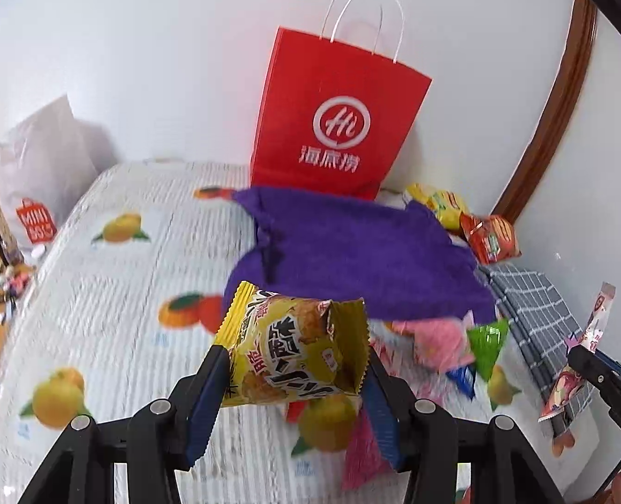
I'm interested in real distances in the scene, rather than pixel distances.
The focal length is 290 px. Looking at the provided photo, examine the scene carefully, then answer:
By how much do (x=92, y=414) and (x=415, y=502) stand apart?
246mm

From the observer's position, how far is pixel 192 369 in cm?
21.9

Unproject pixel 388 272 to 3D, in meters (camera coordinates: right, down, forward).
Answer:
(0.110, 0.027, 0.390)

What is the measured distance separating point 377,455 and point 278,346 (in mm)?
158

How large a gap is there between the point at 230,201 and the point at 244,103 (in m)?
0.193

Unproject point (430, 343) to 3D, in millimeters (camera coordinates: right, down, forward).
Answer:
(123, 90, 259)

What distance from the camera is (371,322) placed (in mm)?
313

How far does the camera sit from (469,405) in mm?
254

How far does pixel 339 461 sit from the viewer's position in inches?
7.35

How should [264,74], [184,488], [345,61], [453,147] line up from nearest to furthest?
[184,488] → [345,61] → [264,74] → [453,147]

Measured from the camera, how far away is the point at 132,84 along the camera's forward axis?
1.230 ft

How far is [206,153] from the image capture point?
0.507 metres

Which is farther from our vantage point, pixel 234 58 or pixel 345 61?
pixel 234 58

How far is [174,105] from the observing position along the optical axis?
1.400 feet

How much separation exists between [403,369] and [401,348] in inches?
1.11

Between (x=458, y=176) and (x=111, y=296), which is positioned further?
(x=458, y=176)

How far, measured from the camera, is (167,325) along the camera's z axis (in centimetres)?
24.4

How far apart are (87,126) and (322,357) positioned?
2.001 ft

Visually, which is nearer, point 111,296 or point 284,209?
point 111,296

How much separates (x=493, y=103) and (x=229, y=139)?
0.599 m

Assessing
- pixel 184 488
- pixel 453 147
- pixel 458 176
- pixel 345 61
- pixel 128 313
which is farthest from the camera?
pixel 458 176

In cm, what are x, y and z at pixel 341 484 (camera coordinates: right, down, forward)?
(2.9, 18.5, 17.1)

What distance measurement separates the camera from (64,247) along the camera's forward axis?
27.0cm
